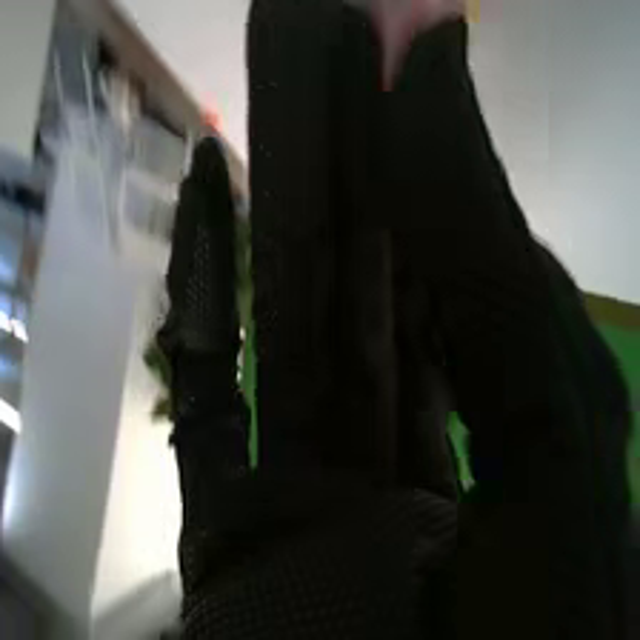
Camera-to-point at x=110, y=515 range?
Around 269cm.
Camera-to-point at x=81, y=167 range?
Around 263cm.
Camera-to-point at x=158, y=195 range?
Around 251cm.
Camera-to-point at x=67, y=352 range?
Around 277cm.
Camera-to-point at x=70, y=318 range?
Around 278cm.
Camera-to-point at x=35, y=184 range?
Around 349cm.
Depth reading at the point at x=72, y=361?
Approximately 276cm.
